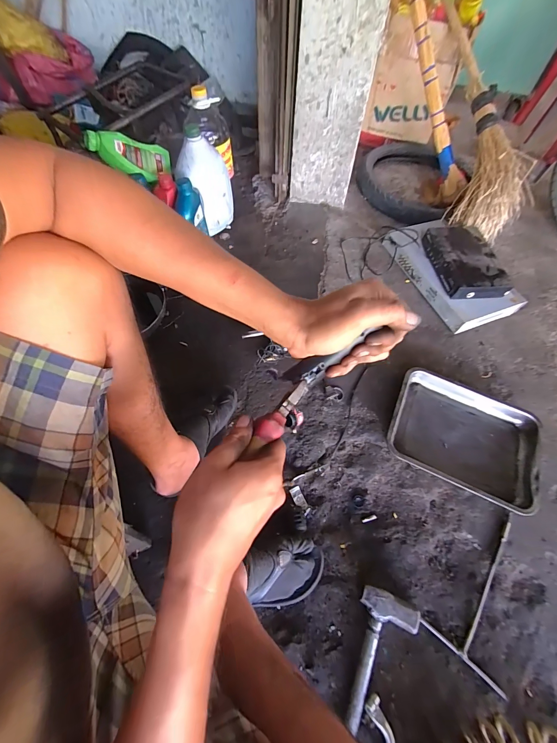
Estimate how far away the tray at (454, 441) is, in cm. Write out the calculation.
Opposite edges: (394, 410), (539, 470)
Real span ≈ 39.7 cm
Apparent span = √((539 - 394)² + (470 - 410)²) = 157 px
Focal length ≈ 310 px
Distance = focal length × real span / apparent span = 310 × 39.7 / 157 = 78.4 cm
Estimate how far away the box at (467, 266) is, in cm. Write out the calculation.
Opposite edges: (443, 226), (485, 298)
Real span ≈ 26.7 cm
Apparent span = √((485 - 443)² + (298 - 226)²) = 83 px
Distance = focal length × real span / apparent span = 310 × 26.7 / 83 = 99.7 cm
